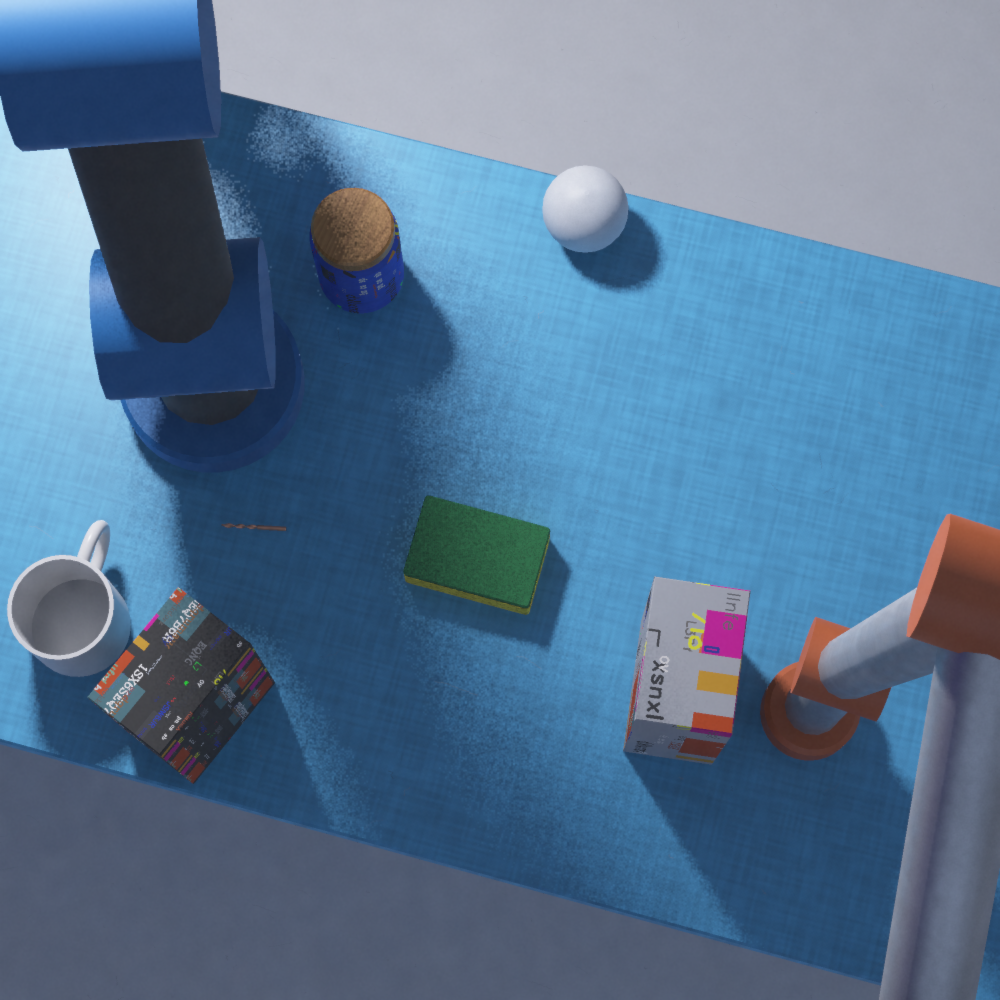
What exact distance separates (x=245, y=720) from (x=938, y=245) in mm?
1131

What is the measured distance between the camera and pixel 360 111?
2505 mm

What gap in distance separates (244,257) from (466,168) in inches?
11.71

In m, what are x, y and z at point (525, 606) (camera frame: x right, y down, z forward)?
(0.019, 0.079, 1.661)

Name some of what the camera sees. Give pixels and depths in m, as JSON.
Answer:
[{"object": "ball", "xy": [585, 208], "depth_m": 1.701}]

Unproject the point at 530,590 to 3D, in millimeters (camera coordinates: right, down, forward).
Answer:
(23, 67, 1663)

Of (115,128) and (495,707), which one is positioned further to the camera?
(495,707)

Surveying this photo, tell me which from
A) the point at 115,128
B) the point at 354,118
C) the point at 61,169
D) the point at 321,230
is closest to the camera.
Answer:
the point at 115,128

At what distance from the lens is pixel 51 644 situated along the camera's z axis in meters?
1.683

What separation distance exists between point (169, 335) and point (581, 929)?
0.993m

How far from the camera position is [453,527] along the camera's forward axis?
5.496ft

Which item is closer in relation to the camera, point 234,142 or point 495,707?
point 495,707

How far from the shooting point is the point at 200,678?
1.512 meters

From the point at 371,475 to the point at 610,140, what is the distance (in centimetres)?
89.5

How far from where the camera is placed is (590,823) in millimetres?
1652

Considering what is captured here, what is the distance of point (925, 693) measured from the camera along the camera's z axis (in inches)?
65.93

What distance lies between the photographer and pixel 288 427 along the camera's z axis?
1.713 meters

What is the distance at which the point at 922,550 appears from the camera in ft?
5.582
